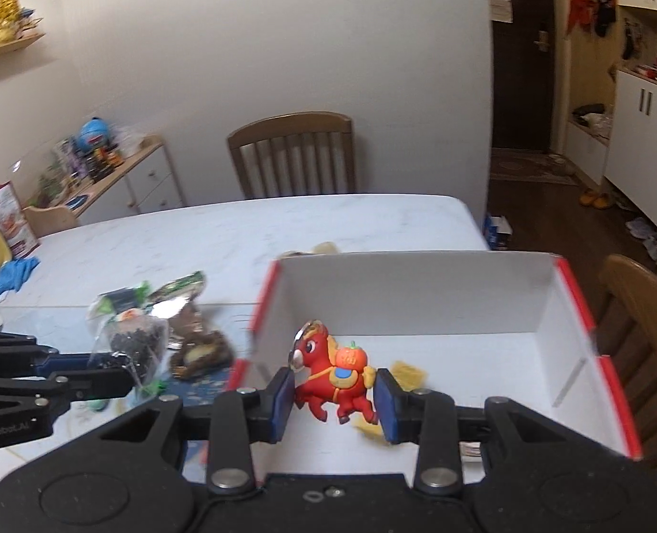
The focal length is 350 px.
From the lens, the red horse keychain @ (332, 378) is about 13.6 cm away.
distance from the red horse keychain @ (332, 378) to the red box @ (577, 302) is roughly 23.0 cm
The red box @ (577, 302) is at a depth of 24.0 cm.
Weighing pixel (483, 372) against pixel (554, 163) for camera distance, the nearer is pixel (483, 372).
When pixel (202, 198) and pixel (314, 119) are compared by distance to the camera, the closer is pixel (314, 119).
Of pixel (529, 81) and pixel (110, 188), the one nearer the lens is pixel (110, 188).
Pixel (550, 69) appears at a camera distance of 213.6 cm.
